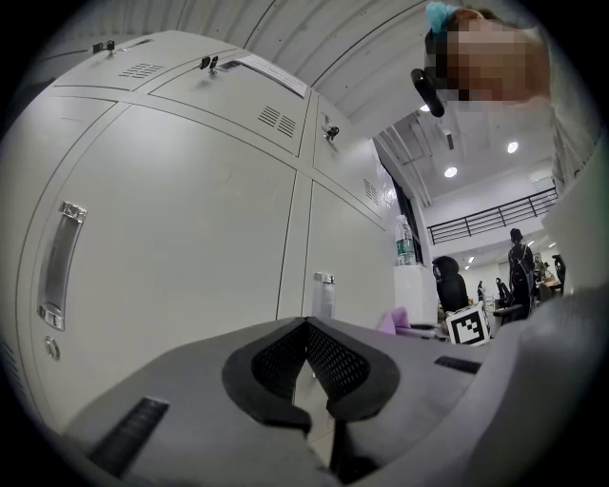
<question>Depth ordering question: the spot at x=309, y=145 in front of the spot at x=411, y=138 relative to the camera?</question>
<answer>Yep</answer>
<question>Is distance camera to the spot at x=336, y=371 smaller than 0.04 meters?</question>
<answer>Nope</answer>
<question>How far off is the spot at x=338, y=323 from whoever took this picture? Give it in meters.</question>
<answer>I'd say 0.096 meters.</answer>
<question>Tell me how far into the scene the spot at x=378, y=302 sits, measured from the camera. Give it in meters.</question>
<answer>The spot at x=378, y=302 sits about 0.268 meters away.</answer>
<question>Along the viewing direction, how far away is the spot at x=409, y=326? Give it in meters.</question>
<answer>0.249 meters, roughly.</answer>
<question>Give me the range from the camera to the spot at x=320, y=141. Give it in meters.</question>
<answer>The spot at x=320, y=141 sits about 0.275 meters away.</answer>
